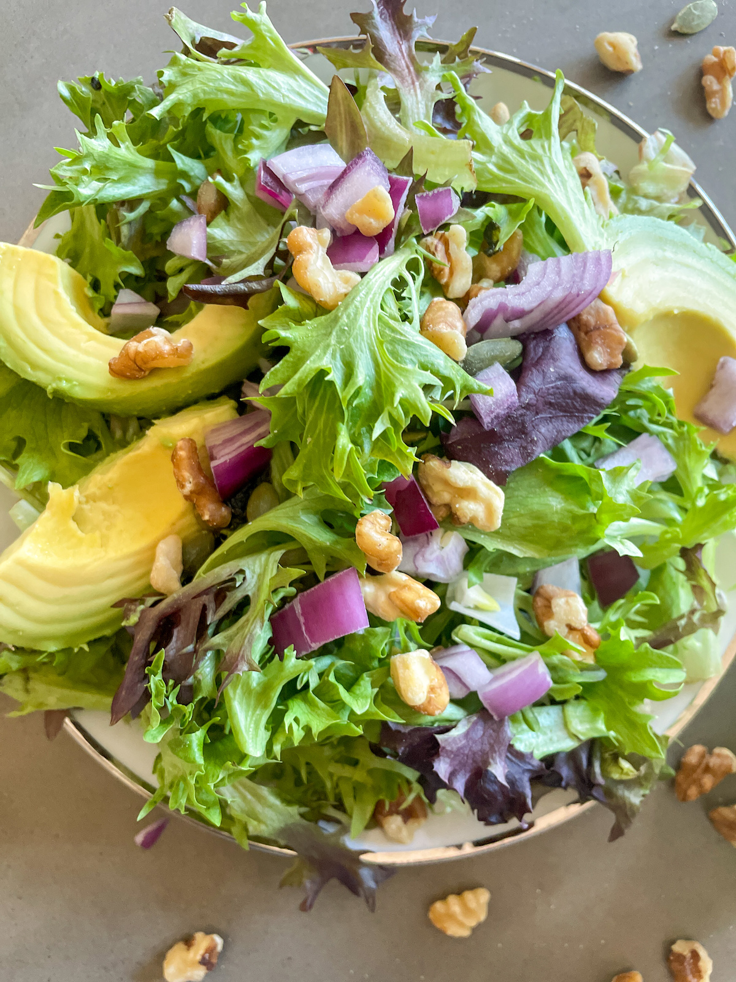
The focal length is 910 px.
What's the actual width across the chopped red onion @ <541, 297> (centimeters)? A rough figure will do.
approx. 2 cm
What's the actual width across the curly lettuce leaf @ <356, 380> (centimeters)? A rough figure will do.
approx. 6 cm
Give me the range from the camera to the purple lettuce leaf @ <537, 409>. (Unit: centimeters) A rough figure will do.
approx. 26 cm
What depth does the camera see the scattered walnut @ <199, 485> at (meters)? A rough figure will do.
approx. 0.26 m
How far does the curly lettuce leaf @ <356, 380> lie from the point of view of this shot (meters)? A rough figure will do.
approx. 0.22 m
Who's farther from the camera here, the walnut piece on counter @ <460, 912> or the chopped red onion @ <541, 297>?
the walnut piece on counter
